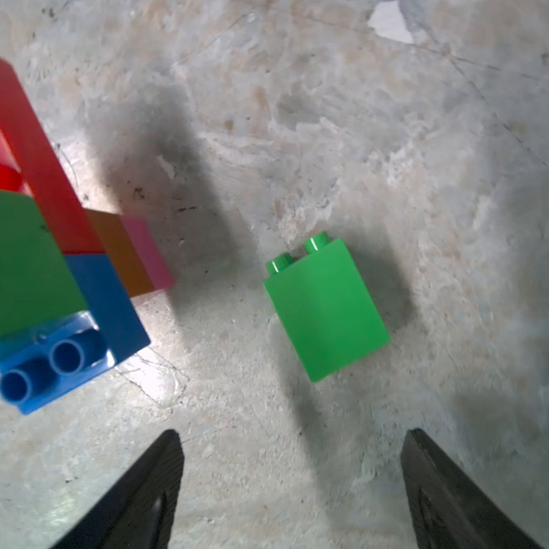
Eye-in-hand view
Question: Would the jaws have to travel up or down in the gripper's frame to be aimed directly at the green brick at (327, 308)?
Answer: up

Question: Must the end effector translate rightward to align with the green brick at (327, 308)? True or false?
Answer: true

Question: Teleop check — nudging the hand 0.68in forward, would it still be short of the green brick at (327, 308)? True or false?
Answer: true

